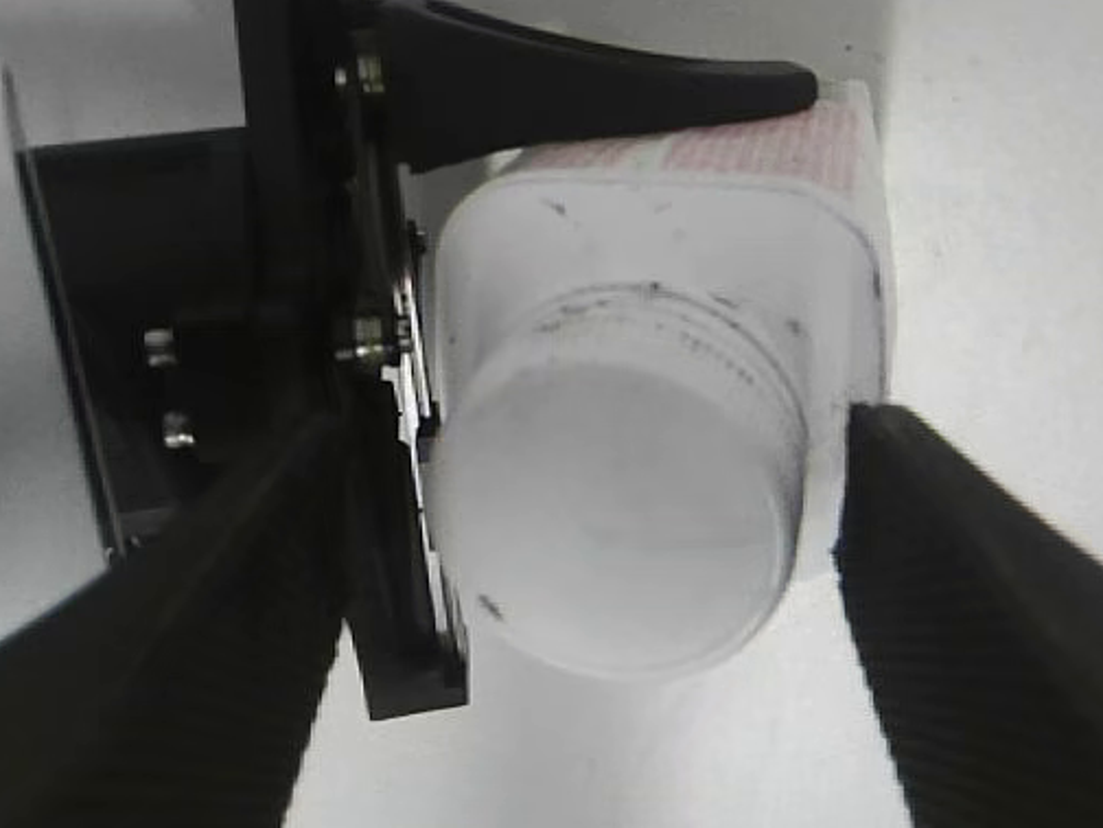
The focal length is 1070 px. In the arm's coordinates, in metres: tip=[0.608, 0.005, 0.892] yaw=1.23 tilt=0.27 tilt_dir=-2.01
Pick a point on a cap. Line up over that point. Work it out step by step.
Cap: at (613, 524)
Where the gripper would land: (596, 487)
Offset right in the image: about 0.005 m
Offset up in the image: about 0.005 m (measured in the arm's xy plane; from this camera angle, the point appears below the landing spot)
Image right, in the arm's axes = (cos(yaw), sin(yaw)) = (cos(1.23), sin(1.23)) = (0.334, 0.942)
Image up, in the arm's axes = (-sin(yaw), cos(yaw)) = (-0.942, 0.334)
Move = offset right * image right + offset up * image up = 0.005 * (0.334, 0.942) + 0.005 * (-0.942, 0.334) = (-0.003, 0.006) m
Goal = tip + move = (0.608, 0.005) + (-0.003, 0.006) = (0.605, 0.011) m
Distance to move = sqrt((-0.003)^2 + 0.006^2) = 0.007 m
Lined up before moving (within 0.02 m)? 0.007 < 0.02, so yes
